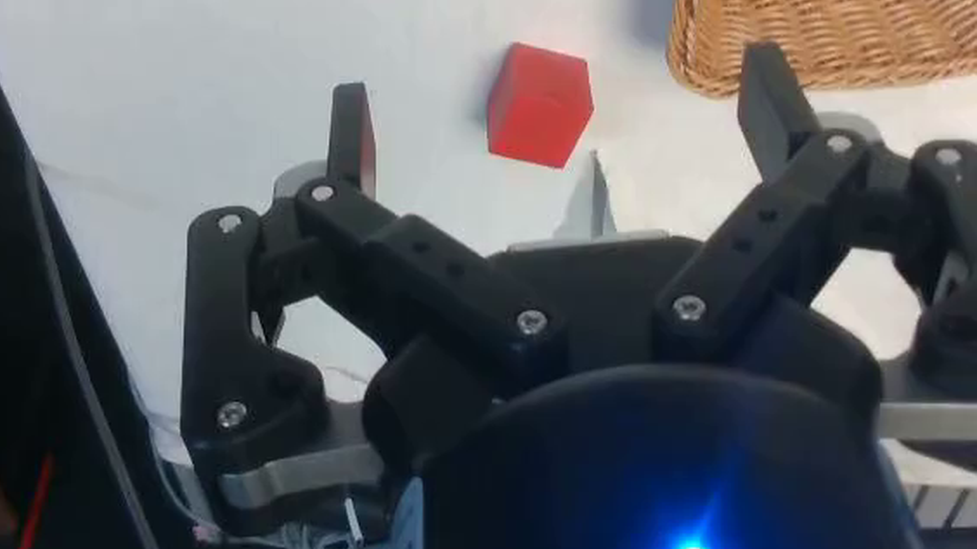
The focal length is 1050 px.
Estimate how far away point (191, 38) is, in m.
0.64
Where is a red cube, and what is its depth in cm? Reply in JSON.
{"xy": [539, 103], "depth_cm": 60.5}
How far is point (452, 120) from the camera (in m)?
0.68
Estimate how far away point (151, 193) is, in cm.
73.3
